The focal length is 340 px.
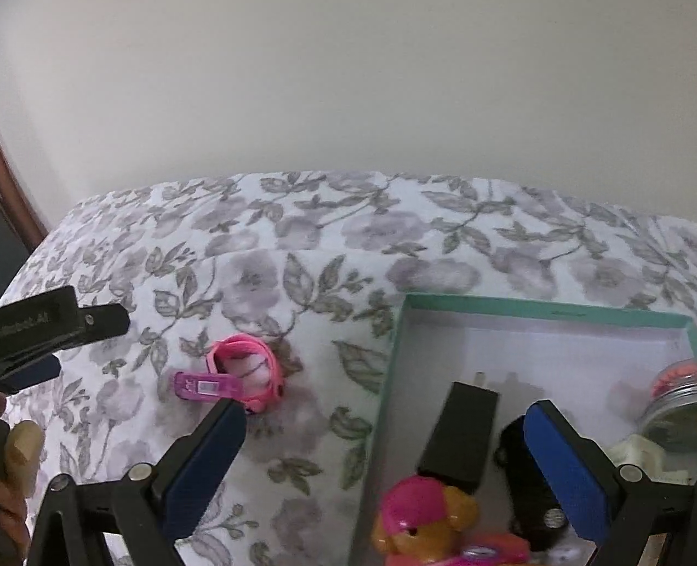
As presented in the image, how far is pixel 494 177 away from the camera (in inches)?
13.59

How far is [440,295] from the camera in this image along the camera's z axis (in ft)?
0.690

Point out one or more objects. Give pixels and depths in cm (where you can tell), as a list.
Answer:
- black toy car (527,480): 12.6 cm
- green-rimmed white box (547,308): 19.2 cm
- pink toy watch (248,368): 23.5 cm
- pink-capped toy dog (443,546): 10.1 cm
- black adapter (464,436): 13.7 cm
- round jar (689,401)

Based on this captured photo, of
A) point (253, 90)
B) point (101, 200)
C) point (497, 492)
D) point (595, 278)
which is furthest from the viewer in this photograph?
point (101, 200)

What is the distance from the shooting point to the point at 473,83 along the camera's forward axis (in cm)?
28.6

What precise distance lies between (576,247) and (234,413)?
11.68 inches

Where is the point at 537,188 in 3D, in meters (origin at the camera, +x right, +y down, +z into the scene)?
(0.202, -0.106, 0.316)

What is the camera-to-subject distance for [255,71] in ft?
1.162

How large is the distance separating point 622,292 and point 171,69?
2.018ft

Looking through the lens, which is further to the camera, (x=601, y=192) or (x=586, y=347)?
(x=601, y=192)

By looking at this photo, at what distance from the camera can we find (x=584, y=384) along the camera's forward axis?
0.171 meters

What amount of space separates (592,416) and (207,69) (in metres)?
0.553

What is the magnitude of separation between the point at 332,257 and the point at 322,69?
22.9 cm

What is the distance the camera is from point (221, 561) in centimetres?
14.1

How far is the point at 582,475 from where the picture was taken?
5.8 cm

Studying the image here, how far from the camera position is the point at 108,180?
1.930ft

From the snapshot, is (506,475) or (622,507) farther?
(506,475)

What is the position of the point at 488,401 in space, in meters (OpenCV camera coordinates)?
(0.068, 0.058, 0.147)
